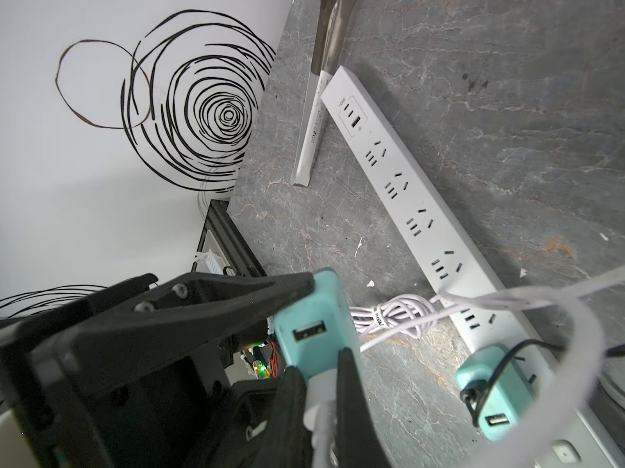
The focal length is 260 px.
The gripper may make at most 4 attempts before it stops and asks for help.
- Tell me if the white power strip at pixel (x=407, y=203) is nearer to the camera than 0.2 m.
- No
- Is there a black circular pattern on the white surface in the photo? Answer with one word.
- Yes
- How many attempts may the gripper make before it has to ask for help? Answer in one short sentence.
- It may make at most 4 attempts.
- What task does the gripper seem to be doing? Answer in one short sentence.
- It seems to be handling a charger, perhaps to plug it in or after unplugging it.
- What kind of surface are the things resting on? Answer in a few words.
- A grey, stone-patterned surface
